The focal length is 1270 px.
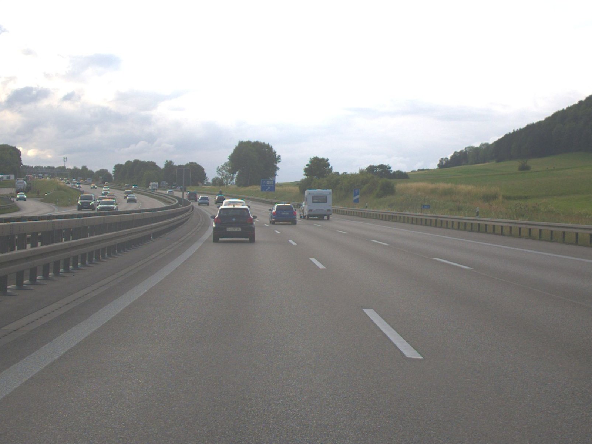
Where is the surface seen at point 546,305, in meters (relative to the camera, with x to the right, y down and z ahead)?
(4.01, 1.33, 20.35)

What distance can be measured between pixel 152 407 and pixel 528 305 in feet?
38.2

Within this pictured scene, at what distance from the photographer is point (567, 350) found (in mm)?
14041

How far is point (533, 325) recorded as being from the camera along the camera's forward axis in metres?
17.0

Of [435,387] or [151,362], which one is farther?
[151,362]

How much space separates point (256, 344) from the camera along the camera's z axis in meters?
14.5

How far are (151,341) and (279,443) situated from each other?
21.3ft

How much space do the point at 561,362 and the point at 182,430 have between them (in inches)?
215

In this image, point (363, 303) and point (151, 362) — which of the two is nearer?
point (151, 362)

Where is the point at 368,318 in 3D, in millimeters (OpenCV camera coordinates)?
(1035, 1359, 18024)

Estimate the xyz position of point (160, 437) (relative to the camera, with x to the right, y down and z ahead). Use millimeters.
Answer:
(-924, 1463, 8657)

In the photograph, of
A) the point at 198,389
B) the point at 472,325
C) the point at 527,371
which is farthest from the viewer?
the point at 472,325

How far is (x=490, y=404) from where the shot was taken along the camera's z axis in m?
10.0

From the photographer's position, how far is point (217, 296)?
22.1 metres

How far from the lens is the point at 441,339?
1518 centimetres

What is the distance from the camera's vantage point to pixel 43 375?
1161cm

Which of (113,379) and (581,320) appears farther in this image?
(581,320)

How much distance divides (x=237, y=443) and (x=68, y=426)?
1.36 metres

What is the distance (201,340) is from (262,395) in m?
4.49

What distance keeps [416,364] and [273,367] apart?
4.76ft

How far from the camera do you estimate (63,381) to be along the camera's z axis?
11.3 m

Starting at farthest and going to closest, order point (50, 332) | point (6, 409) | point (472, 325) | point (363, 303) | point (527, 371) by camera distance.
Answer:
1. point (363, 303)
2. point (472, 325)
3. point (50, 332)
4. point (527, 371)
5. point (6, 409)

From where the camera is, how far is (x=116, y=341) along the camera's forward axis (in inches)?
576
